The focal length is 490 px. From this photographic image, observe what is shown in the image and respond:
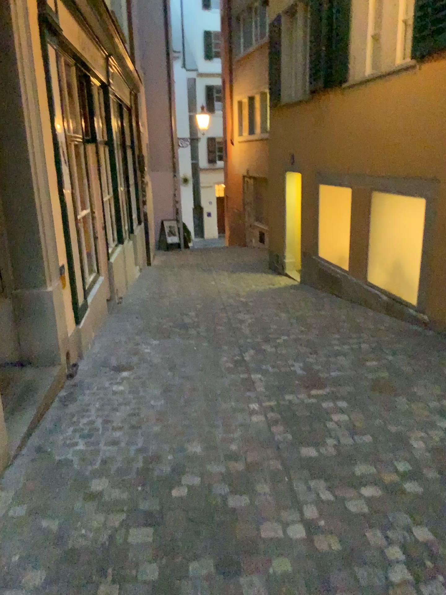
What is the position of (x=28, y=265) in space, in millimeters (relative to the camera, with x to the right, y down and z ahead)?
(-1369, -183, 3469)

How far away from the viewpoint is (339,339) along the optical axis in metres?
4.62

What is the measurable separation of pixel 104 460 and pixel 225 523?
2.65ft

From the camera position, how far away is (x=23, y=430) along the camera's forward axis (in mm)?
2840

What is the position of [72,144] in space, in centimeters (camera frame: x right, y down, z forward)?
(-129, -127, 424)

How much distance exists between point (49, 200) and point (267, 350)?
2.22 m

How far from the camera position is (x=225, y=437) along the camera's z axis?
9.10ft

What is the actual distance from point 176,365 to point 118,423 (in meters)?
1.14

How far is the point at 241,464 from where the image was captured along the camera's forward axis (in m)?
2.47

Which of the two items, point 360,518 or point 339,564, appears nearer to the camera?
point 339,564

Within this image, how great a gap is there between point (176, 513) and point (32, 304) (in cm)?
205

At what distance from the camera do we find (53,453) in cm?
261

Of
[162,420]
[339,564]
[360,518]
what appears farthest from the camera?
[162,420]

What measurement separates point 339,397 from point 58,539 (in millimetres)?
2076

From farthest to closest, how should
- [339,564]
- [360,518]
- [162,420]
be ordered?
[162,420] → [360,518] → [339,564]

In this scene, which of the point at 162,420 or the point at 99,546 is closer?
the point at 99,546

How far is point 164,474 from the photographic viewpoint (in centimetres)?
240

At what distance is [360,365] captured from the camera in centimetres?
401

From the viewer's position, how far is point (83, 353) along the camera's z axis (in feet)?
14.4

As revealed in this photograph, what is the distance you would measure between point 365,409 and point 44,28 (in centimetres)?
357

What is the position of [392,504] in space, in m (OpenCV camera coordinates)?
(0.76, 0.95, 2.19)

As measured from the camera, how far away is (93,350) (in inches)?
174
